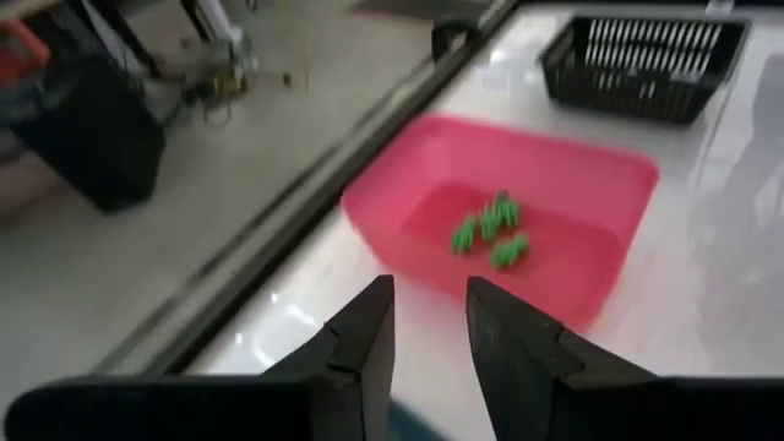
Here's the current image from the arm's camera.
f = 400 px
best vertical move in the frame to get closer to the black slotted bin seen at (x=665, y=86): up
Looking at the image, the pink bin seen at (x=581, y=184) is positioned relative to the black slotted bin seen at (x=665, y=86) in this vertical direction: down.
Increasing the gripper's distance from the black slotted bin seen at (x=665, y=86) requires a lateral move to the left.
As seen in the photo, from the pink bin seen at (x=581, y=184) the gripper is off to the left.
